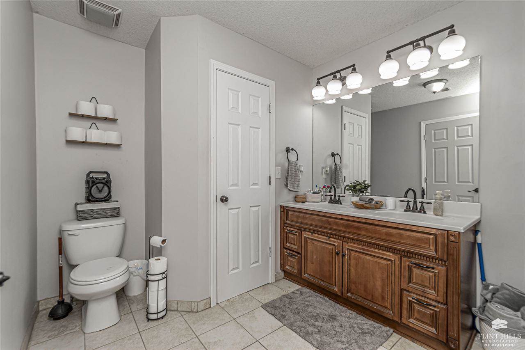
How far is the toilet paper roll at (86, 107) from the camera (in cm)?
195.9
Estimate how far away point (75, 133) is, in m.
1.863
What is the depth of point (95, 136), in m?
1.950
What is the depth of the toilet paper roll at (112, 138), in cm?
205.7
